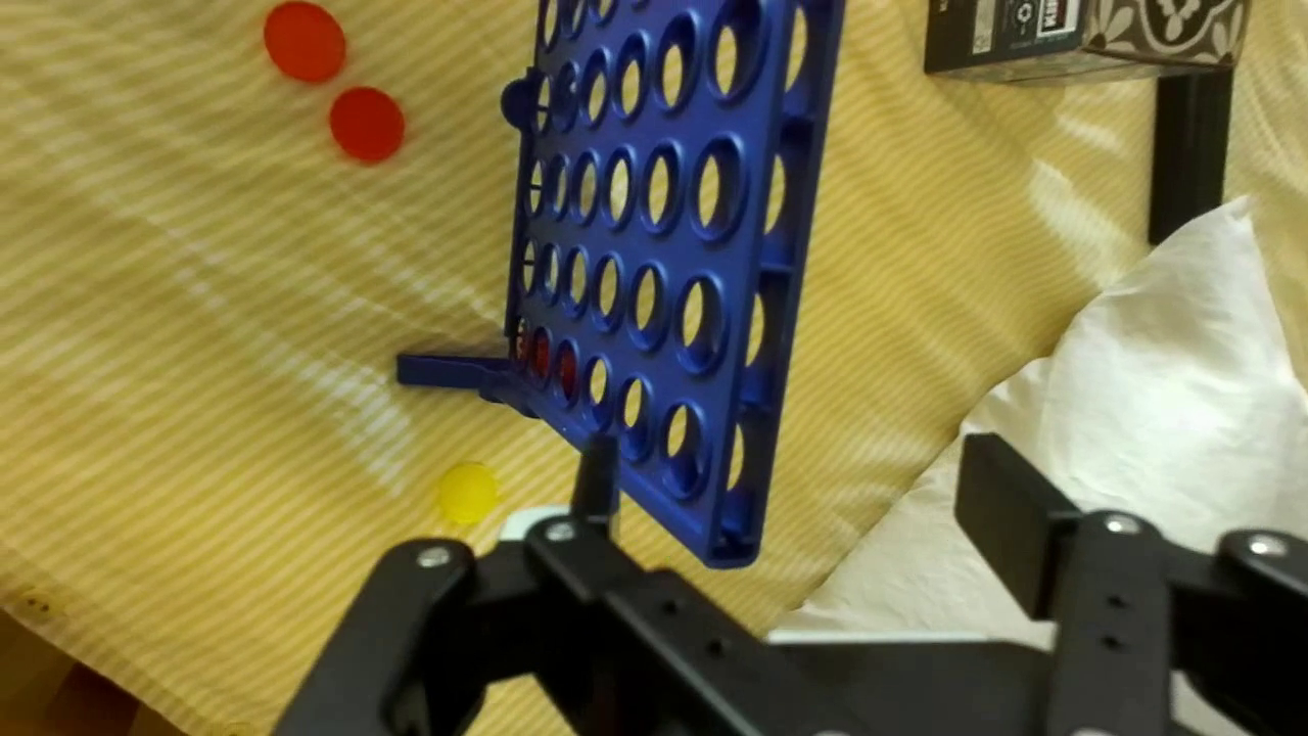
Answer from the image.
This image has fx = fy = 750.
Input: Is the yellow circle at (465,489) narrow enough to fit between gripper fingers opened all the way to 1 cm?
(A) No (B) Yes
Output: A
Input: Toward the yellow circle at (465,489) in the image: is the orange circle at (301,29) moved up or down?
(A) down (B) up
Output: A
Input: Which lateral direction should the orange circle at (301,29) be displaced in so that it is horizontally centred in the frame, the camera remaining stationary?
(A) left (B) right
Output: B
